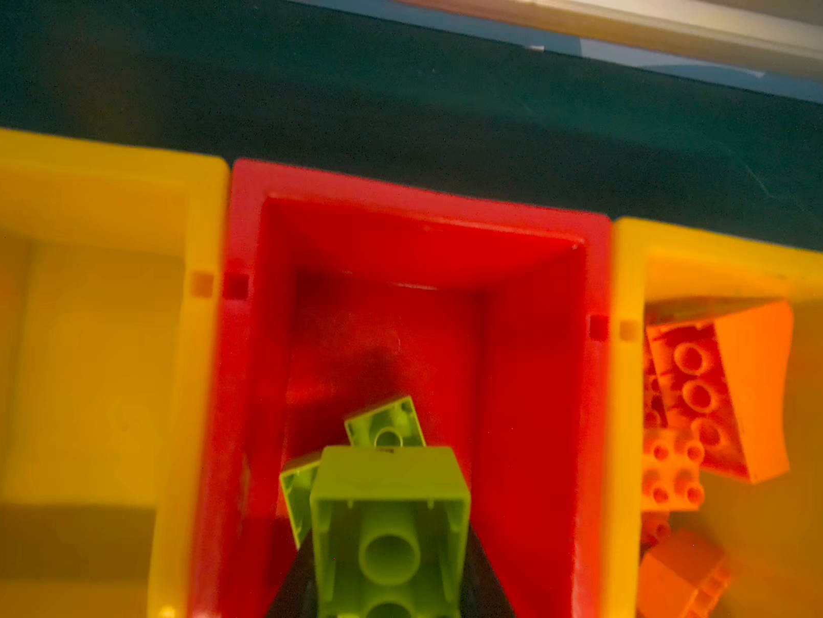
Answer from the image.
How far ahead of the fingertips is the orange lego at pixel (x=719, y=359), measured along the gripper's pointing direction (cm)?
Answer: 5.9 centimeters
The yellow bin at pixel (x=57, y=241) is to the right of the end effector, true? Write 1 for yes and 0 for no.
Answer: 0
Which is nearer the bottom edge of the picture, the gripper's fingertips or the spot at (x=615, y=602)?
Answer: The spot at (x=615, y=602)
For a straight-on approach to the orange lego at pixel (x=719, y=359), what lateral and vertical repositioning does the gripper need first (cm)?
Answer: 14.1 centimeters right; 1.6 centimeters up
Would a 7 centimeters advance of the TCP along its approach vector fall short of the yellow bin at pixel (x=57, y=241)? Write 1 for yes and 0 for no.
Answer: 1
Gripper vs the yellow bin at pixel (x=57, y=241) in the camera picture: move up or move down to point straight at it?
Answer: Up
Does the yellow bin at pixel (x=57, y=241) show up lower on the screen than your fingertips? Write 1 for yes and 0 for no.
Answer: 0
